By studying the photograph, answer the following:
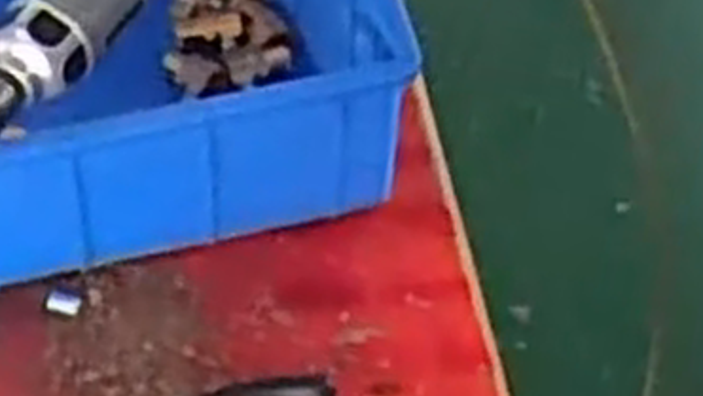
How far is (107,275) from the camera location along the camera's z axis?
2.030ft

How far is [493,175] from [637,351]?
0.961 feet

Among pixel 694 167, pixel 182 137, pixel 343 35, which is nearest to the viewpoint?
pixel 182 137

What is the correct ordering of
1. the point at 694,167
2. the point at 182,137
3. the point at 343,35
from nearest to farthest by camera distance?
the point at 182,137 → the point at 343,35 → the point at 694,167

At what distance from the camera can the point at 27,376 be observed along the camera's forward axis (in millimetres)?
587

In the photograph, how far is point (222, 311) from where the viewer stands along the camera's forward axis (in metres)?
0.61

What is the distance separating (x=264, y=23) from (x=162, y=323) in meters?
0.17

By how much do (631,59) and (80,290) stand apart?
1.44 meters

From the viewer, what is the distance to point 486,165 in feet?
5.80

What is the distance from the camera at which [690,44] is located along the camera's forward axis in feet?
6.41

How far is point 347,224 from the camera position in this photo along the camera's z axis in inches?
25.35

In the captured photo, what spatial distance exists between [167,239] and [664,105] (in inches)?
53.15

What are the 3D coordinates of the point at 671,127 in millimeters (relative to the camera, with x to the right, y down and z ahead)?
(380, -84, 1842)

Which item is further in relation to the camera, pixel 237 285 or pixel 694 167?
pixel 694 167

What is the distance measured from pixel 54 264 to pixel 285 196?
0.326 ft

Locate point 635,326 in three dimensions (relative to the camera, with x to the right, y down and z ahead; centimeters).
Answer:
(29.0, 13.2, 158.0)

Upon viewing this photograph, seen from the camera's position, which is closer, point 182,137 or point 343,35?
point 182,137

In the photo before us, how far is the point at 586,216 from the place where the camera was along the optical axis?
1.70 meters

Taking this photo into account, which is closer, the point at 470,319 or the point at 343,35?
the point at 470,319

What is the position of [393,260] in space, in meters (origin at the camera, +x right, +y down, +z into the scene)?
(0.017, 0.026, 0.635)

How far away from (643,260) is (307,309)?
1.09 m

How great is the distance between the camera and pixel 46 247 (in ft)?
1.98

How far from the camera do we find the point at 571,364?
1.54 metres
